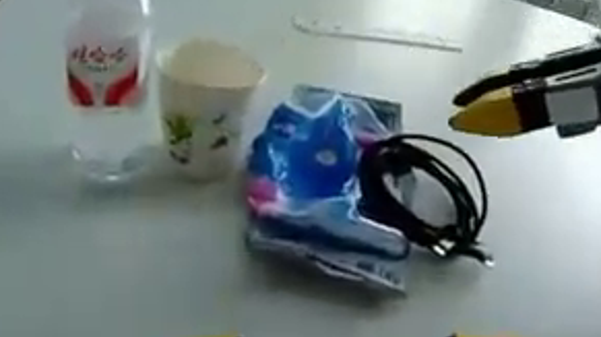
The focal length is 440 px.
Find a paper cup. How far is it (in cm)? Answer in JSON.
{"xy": [205, 102], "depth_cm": 25.3}
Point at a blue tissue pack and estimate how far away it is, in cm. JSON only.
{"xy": [306, 178], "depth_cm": 30.1}
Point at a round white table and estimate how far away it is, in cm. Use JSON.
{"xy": [44, 317], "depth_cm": 17.6}
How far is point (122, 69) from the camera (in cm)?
22.1
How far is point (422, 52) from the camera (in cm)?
63.6
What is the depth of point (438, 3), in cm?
97.0
